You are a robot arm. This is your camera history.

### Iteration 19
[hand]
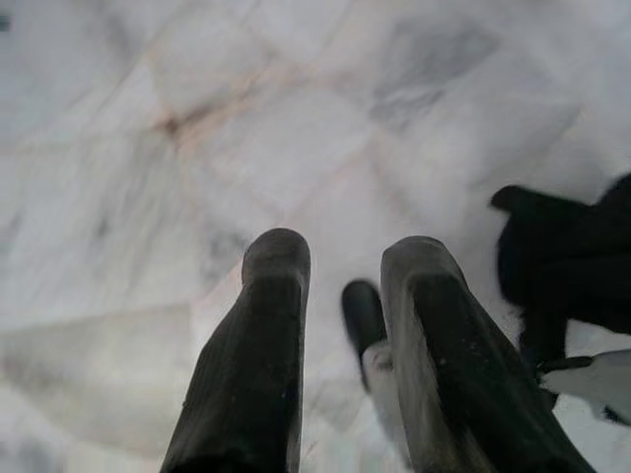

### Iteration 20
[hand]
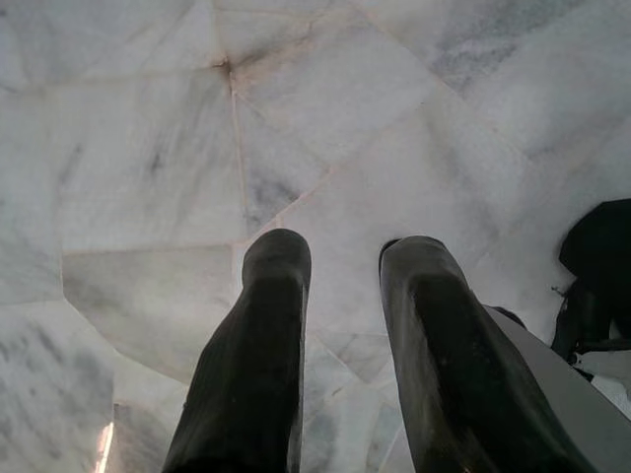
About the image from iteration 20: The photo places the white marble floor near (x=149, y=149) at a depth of 26.9 in.
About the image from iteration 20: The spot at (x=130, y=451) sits 28.3 in from the camera.
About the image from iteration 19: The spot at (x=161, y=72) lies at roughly 26.7 in from the camera.
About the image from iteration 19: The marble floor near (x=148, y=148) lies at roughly 26.4 in from the camera.
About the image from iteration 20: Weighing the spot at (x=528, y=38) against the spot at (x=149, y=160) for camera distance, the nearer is the spot at (x=528, y=38).
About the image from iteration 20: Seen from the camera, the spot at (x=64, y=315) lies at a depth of 28.4 in.
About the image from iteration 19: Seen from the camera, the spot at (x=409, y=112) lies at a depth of 26.0 in.
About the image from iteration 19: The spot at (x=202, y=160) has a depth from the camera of 26.3 in.
